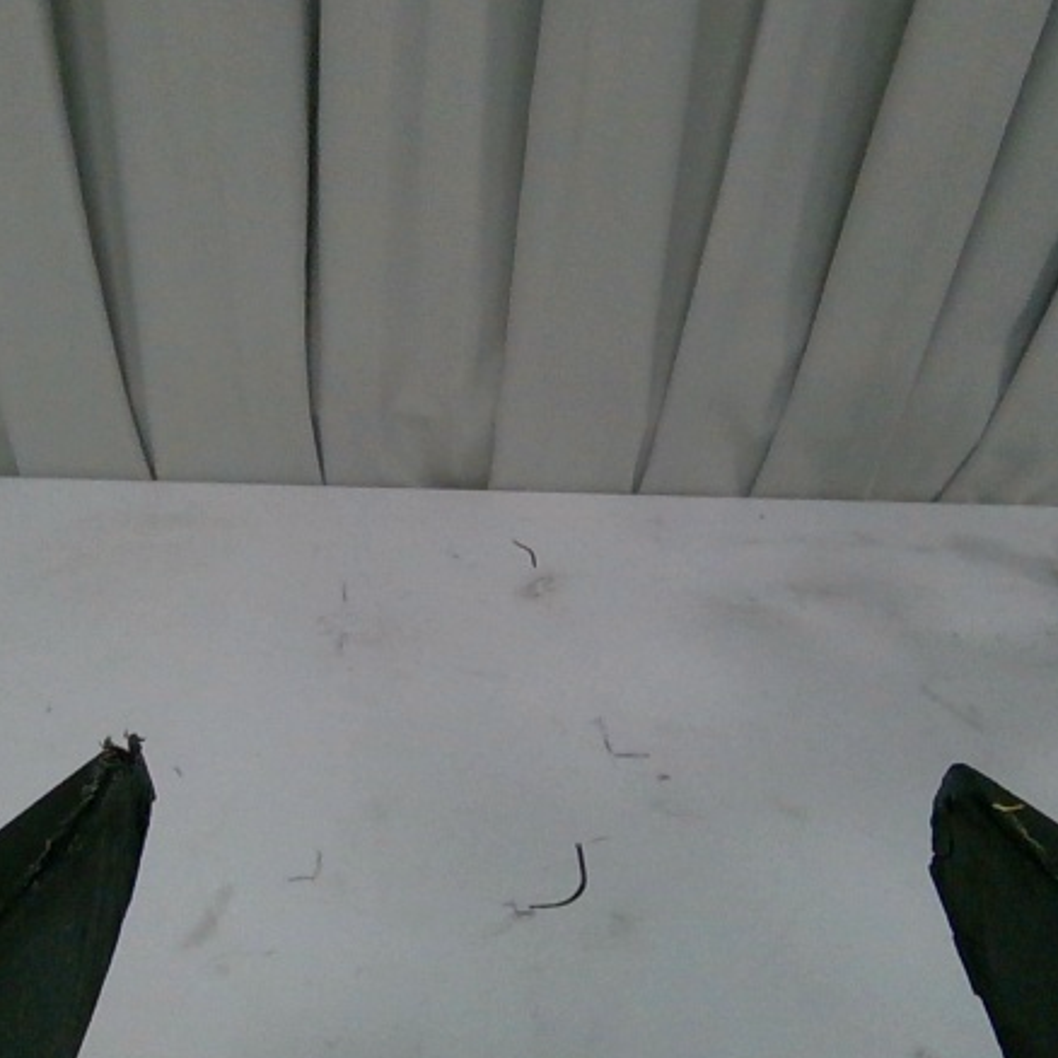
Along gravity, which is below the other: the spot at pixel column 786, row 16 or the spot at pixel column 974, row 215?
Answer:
It's the spot at pixel column 974, row 215.
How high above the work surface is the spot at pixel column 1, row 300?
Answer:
Its height is 5.7 in.
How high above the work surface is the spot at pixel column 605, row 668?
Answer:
Its height is 0.0 in.
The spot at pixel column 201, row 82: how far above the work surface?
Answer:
It's 10.7 in up.
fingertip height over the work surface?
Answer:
The tips are 10.2 in up.
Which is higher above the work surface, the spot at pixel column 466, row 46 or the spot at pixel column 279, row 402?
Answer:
The spot at pixel column 466, row 46 is higher.
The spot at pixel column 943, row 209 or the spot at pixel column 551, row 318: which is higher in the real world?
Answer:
The spot at pixel column 943, row 209 is higher.
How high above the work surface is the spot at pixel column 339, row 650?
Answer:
Its height is 0.0 in.
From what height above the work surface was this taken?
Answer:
The camera is at 12.9 in.
